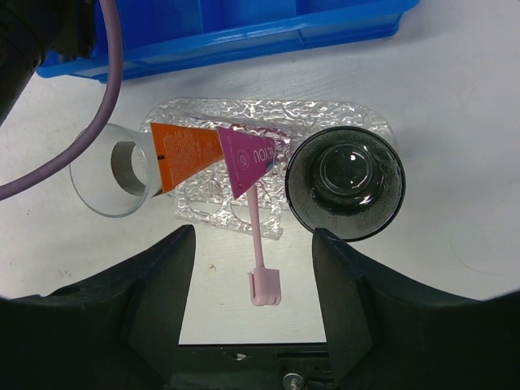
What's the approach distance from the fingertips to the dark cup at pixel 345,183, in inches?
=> 4.7 inches.
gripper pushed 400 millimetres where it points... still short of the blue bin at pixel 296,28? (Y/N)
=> N.
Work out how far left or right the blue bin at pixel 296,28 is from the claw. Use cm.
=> 3.2 centimetres right.
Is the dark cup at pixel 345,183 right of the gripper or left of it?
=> Right.
